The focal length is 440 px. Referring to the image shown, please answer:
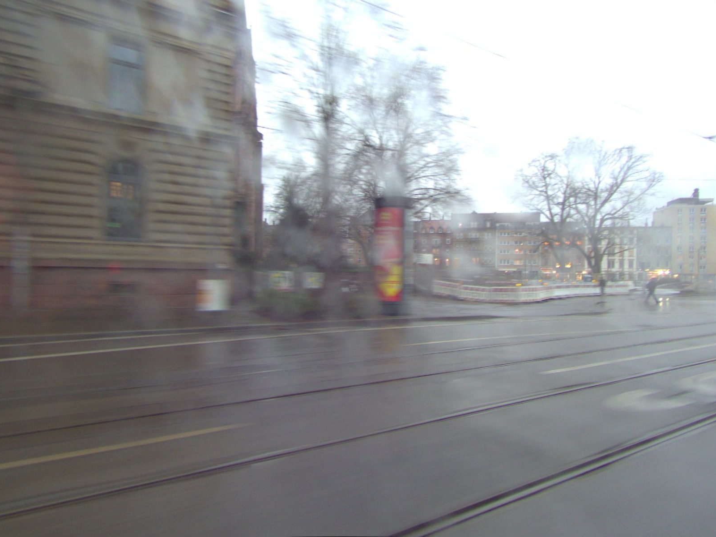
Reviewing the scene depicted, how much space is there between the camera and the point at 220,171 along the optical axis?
18.7 metres

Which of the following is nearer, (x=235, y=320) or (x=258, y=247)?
(x=235, y=320)

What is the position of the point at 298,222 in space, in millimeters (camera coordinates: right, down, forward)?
(-3378, -2516, 25037)

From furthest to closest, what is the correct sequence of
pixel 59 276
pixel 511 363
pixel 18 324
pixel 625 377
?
pixel 59 276 > pixel 18 324 > pixel 511 363 > pixel 625 377

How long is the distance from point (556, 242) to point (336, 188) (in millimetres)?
56065

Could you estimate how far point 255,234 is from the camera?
2287 centimetres

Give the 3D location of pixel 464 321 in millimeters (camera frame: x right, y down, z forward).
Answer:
(7410, 3527, 31028)

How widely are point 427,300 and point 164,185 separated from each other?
2047 cm

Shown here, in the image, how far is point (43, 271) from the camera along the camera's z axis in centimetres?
1500

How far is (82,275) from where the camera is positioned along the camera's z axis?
15621mm

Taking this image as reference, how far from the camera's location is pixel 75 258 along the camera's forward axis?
15541mm

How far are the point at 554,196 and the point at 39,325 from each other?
60908 mm

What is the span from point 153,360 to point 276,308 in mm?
6291

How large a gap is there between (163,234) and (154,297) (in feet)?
7.87

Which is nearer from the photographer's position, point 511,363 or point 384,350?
point 511,363

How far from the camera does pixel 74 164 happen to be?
15607mm

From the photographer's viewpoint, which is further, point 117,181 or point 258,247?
point 258,247

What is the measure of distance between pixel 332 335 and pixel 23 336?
8495 mm

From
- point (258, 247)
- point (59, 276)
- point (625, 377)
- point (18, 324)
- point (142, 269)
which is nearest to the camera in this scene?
point (625, 377)

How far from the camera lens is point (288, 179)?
2448cm

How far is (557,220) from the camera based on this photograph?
207 ft

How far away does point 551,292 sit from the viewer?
34252 millimetres

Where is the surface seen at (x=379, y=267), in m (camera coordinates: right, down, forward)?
(0.81, -0.03, 16.95)
